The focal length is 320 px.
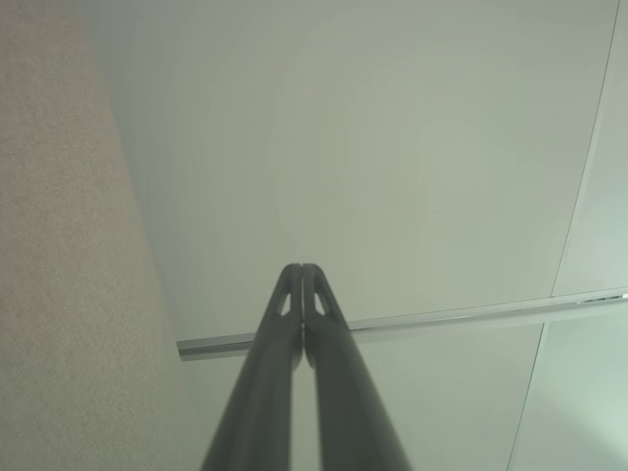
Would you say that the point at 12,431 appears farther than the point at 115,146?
No

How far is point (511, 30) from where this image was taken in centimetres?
54.9

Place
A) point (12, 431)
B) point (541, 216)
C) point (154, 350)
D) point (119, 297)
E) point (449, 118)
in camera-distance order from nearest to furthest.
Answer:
1. point (12, 431)
2. point (119, 297)
3. point (154, 350)
4. point (449, 118)
5. point (541, 216)

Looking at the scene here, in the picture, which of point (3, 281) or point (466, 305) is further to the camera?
point (466, 305)

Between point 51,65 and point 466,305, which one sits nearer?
point 51,65

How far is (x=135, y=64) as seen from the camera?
53.2 cm

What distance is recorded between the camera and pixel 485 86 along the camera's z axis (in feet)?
1.96

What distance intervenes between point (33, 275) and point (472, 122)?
0.69m

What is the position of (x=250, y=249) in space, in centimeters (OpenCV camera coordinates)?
(-13.8, 3.0, 69.9)

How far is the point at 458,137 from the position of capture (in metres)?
0.63

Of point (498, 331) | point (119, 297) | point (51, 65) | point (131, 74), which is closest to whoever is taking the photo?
point (51, 65)

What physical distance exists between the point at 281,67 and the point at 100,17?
30.9cm

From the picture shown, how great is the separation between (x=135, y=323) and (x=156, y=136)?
396 mm

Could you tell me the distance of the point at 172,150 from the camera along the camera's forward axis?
1.971 feet

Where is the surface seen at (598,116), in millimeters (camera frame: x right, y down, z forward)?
(552, -231, 613)

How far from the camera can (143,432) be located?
31.5 centimetres

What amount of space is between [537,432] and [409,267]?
732mm

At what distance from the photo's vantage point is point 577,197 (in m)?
0.68

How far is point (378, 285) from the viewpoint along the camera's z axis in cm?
75.5

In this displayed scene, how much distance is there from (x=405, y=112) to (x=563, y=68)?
11.82 inches

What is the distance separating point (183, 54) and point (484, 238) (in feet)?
2.29

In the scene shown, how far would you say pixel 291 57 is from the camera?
558mm

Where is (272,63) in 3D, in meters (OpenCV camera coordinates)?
(-0.074, -0.305, 0.559)
